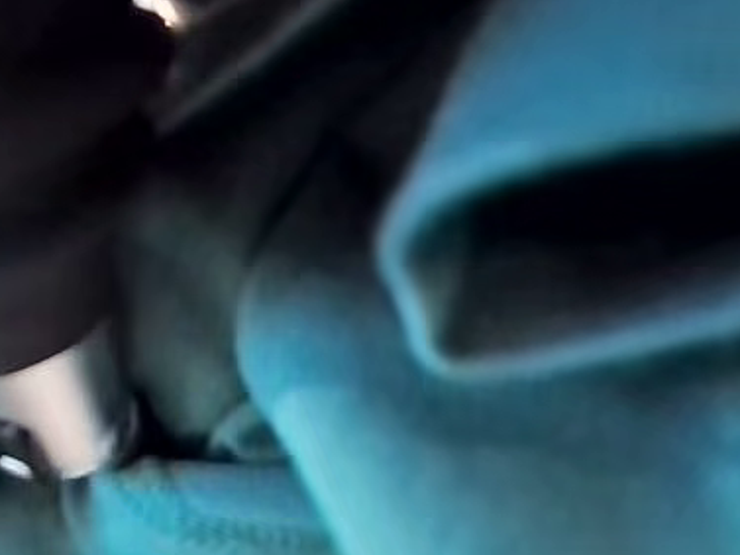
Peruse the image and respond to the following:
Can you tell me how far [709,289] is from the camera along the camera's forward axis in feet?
0.270

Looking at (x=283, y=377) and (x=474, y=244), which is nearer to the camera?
(x=283, y=377)

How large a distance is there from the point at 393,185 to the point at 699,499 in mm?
49

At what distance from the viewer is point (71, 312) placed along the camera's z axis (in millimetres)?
72

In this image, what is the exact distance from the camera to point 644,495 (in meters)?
0.074

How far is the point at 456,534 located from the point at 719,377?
0.044 meters

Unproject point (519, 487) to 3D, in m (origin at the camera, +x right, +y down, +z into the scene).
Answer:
(0.021, 0.030, 0.090)

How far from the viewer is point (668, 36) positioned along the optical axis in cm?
7.1

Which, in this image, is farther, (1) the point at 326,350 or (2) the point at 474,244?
(2) the point at 474,244

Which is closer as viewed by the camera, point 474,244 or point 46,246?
point 46,246

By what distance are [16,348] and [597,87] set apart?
0.260 feet

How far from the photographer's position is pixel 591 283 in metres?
0.090

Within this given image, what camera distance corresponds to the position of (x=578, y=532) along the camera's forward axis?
91mm

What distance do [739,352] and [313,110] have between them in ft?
0.180

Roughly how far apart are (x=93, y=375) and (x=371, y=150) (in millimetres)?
52

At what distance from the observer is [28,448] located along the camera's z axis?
0.268 ft

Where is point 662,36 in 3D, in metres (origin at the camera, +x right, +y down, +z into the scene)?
(0.033, -0.027, 0.071)

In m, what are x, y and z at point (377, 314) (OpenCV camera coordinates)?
(0.001, 0.005, 0.076)

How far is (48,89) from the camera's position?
65 mm

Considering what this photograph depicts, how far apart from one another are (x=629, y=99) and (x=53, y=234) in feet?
0.237

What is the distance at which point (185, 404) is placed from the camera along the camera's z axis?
0.278ft
